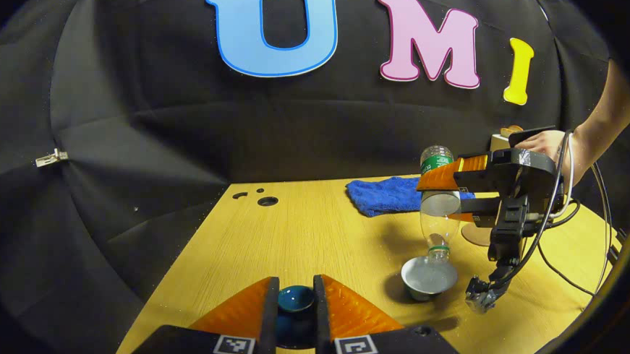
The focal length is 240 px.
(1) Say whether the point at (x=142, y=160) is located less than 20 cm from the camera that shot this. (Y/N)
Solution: N
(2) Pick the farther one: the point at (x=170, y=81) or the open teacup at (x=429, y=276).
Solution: point at (x=170, y=81)
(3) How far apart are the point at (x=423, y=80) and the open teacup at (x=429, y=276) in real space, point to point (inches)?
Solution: 21
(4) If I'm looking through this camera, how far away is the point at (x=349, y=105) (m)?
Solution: 0.56
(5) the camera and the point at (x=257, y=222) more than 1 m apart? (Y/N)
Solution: N
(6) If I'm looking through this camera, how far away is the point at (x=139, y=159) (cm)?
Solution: 51
